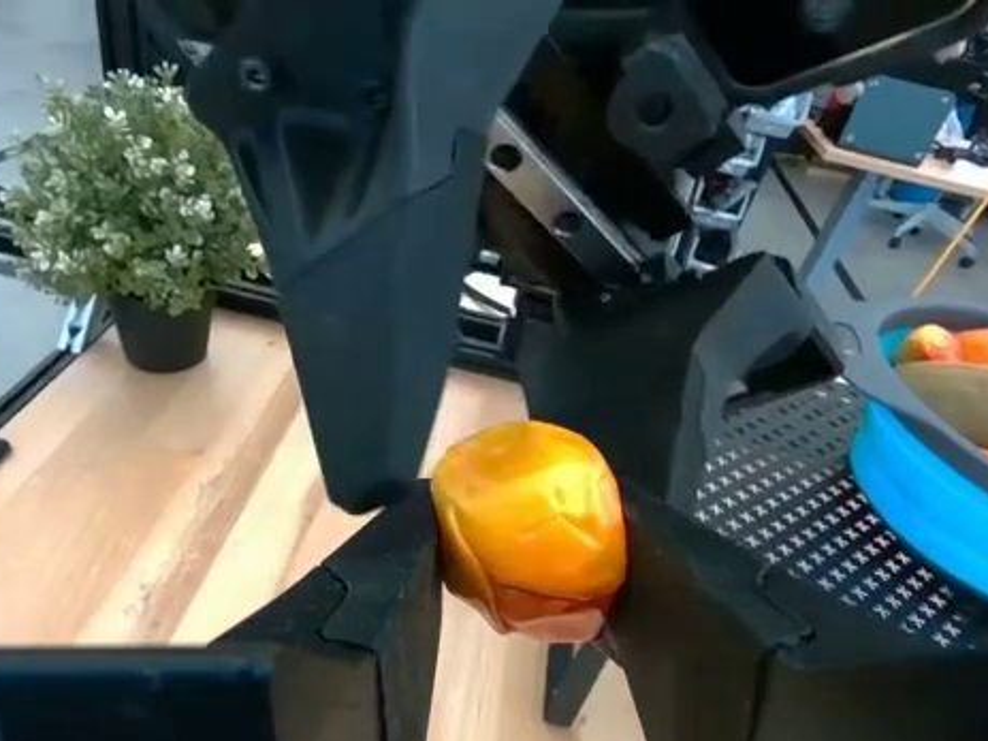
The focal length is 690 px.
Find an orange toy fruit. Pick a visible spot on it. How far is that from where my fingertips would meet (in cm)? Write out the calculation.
Where the fingertips would meet: pixel (515, 505), depth ~ 10.9 cm
Orange toy fruit: pixel (534, 524), depth ~ 8.6 cm
Forward = object depth - fingertip depth = 8.6 - 10.9 = -2.3 cm
Right of the fingertips ~ 0.0 cm
Down from the fingertips ~ -0.2 cm
Distance = sqrt(forward**2 + right**2 + down**2) = sqrt((-2.3)**2 + 0.0**2 + (-0.2)**2) = 2.3 cm
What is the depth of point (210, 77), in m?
0.108
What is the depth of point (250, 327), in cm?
62.7
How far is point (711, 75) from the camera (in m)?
0.133
